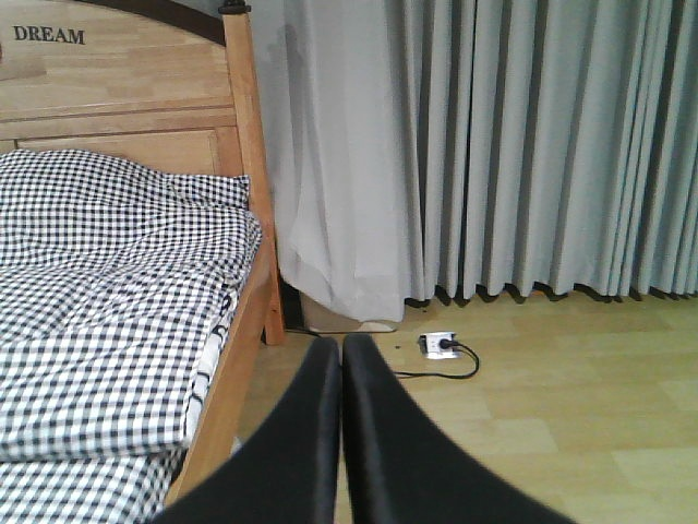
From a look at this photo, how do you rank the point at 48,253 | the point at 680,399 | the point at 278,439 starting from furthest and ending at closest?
1. the point at 680,399
2. the point at 48,253
3. the point at 278,439

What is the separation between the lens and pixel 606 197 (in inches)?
71.65

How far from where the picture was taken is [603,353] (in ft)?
5.475

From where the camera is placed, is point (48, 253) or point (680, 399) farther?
point (680, 399)

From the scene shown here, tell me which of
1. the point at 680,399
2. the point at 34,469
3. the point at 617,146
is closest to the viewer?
the point at 34,469

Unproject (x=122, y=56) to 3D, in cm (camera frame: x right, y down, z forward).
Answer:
(-57.7, -48.7, 146.2)

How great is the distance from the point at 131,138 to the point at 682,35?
1.633 m

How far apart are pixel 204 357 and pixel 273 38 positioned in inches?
39.93

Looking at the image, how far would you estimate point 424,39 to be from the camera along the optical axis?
1649 mm

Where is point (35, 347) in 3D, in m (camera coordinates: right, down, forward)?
(-0.453, 0.164, 0.819)

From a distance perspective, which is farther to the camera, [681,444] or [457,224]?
[457,224]

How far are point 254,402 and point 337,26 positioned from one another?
1.097 m

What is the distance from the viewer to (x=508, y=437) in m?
1.373

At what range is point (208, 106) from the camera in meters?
1.512

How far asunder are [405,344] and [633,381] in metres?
0.652

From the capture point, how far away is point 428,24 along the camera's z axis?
1.628m

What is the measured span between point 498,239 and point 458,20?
0.723 metres

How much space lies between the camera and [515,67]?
5.451 ft

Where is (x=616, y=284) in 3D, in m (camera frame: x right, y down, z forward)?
(0.964, 0.160, 1.895)

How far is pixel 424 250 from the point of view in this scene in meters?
1.871

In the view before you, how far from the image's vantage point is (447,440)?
3.02 inches

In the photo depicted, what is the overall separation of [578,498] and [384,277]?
79.0cm

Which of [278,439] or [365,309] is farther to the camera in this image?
[365,309]
